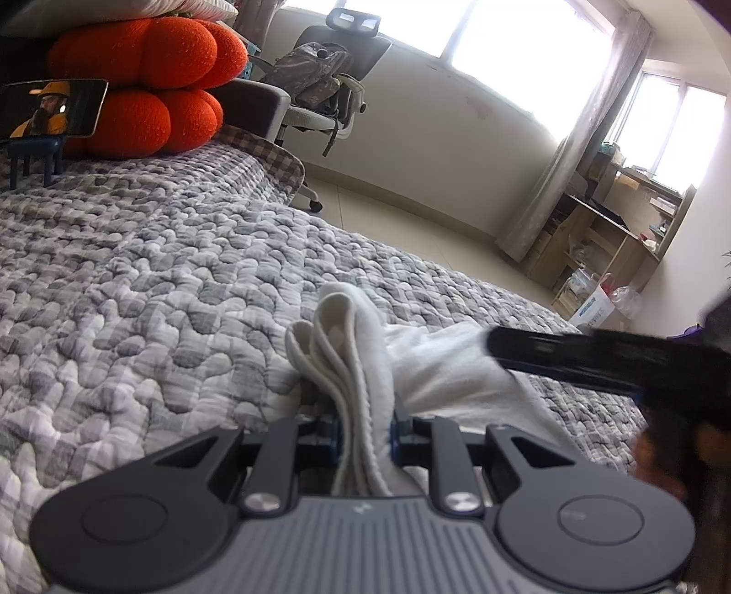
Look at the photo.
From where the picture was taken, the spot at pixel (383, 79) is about 174.5 cm away.
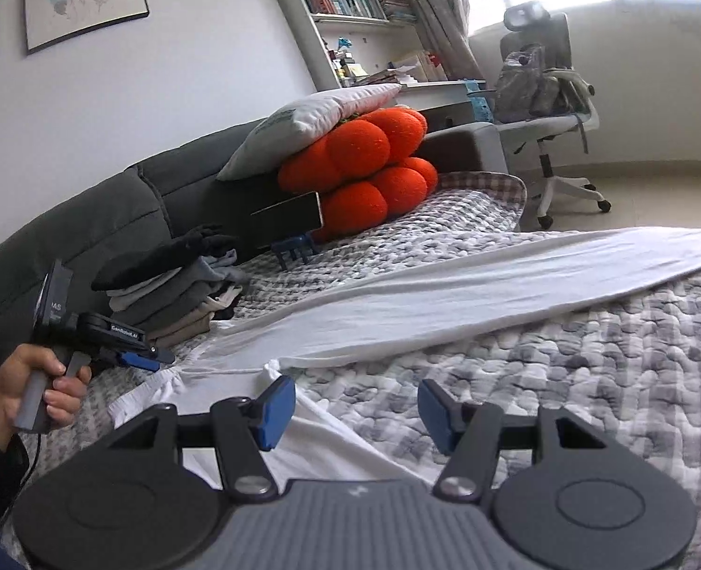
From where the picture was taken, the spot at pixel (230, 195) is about 88.4 cm away.
